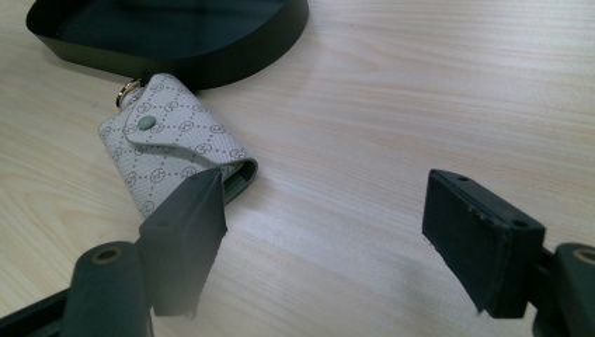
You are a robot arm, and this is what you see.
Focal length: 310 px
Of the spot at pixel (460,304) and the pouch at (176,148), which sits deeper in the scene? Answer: pouch at (176,148)
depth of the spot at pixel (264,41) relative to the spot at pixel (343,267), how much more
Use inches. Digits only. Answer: 2.8
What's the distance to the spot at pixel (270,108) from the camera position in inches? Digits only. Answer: 8.0
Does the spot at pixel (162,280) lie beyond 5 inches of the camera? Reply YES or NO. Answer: NO
